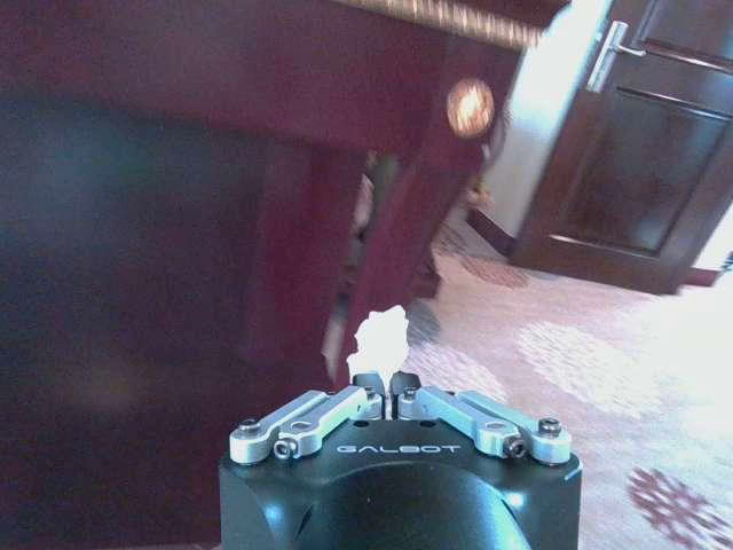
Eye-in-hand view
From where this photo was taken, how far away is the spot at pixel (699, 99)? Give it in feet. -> 5.2
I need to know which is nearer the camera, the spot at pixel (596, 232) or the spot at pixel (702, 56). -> spot at pixel (702, 56)
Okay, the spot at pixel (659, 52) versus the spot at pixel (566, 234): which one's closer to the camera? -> spot at pixel (659, 52)
